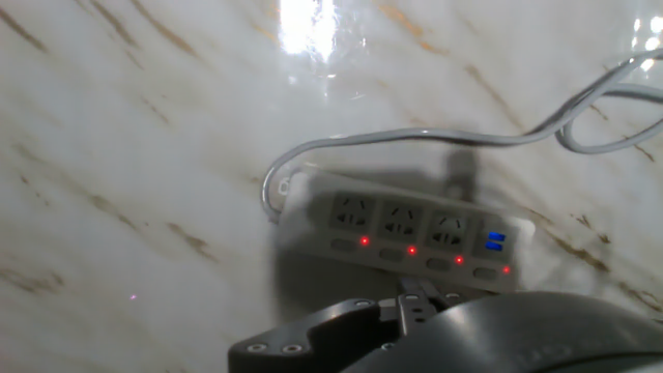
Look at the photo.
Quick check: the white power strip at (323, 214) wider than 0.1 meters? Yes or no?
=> no
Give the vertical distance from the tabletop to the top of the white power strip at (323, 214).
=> It reaches 0.032 meters.
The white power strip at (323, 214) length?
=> 0.202 meters or so.
